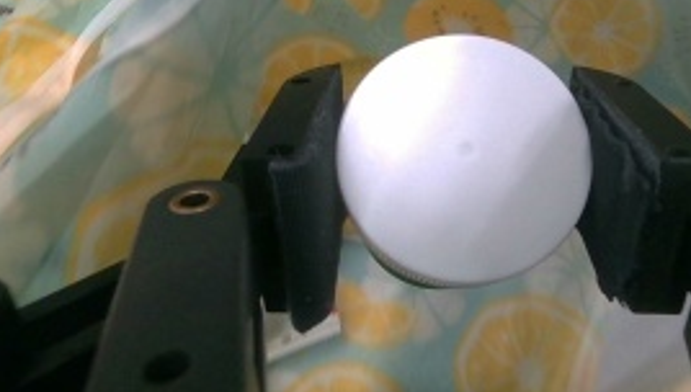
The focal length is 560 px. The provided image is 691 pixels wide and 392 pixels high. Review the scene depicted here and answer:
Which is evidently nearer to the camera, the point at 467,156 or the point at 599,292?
the point at 467,156

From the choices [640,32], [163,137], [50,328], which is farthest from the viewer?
[640,32]

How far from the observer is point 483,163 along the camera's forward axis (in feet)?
0.25

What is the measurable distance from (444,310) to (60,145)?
140mm

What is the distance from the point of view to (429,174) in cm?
7.7

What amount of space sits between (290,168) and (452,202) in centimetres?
2.3

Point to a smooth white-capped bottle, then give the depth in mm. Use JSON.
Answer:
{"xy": [460, 176], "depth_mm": 76}

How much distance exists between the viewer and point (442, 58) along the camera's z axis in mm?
82

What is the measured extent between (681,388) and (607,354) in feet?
0.10

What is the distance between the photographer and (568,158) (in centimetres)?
7.9

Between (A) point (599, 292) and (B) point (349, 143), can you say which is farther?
(A) point (599, 292)

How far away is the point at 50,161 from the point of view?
0.11m

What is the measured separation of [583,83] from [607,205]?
0.03m

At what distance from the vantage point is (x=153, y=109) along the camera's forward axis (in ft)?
0.36

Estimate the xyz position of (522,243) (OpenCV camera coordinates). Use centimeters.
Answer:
(2.5, 0.7, 7.6)

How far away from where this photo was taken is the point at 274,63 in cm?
24.0

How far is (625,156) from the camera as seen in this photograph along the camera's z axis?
7.8cm

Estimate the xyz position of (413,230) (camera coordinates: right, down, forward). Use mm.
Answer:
(10, 5, 77)
